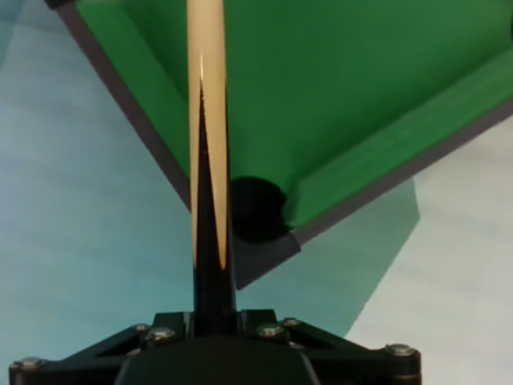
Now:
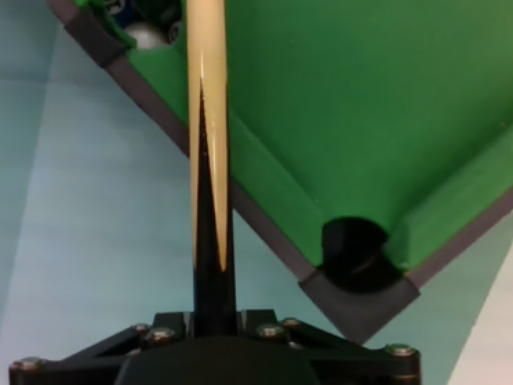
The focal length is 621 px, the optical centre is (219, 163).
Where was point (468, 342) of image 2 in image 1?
[360, 320]
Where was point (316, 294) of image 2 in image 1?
hidden
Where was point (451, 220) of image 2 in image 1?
[338, 189]
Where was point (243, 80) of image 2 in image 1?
[177, 41]
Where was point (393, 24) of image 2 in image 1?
[316, 12]
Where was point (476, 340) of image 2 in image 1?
[368, 319]
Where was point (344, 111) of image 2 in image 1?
[262, 82]
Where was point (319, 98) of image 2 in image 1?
[242, 67]
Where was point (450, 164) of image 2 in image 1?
[349, 144]
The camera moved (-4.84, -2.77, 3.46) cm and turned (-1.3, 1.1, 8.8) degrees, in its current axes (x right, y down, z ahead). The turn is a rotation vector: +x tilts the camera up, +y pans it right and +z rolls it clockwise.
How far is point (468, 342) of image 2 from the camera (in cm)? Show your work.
Same point in image 1: (360, 320)
Lens distortion: small
Without the rotation = (360, 320) rotated by (1.3, -1.1, -8.8) degrees = (368, 282)
Disparity in x = 368 - 468 = -100 px
Pixels from centre = 368 - 219 = 149 px
Depth = (focal length * move right - pixels from centre * move ahead) / disparity = (621 * (-4.84) - 149 * 3.46) / (-100) = (-3005.64 - 515.54) / (-100) = -3521.18 / (-100) = 35.2 cm
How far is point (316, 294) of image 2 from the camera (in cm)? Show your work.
Same point in image 1: hidden, so can't triangulate
Estimated depth ~ 27.5 cm
